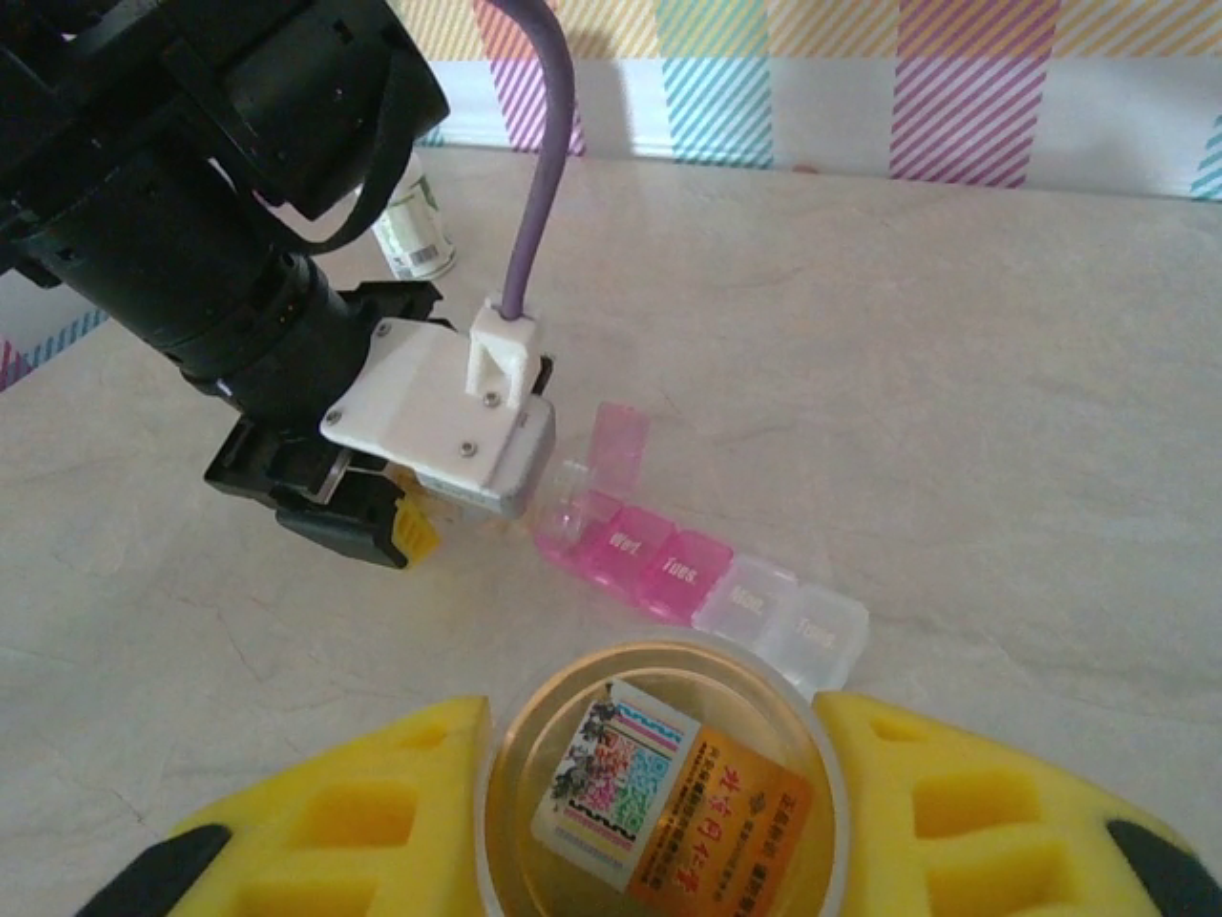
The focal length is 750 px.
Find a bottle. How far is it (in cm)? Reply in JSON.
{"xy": [413, 239], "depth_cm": 53.5}
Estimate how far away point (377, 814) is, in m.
0.066
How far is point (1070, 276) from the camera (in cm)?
41.4
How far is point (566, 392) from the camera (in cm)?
43.7
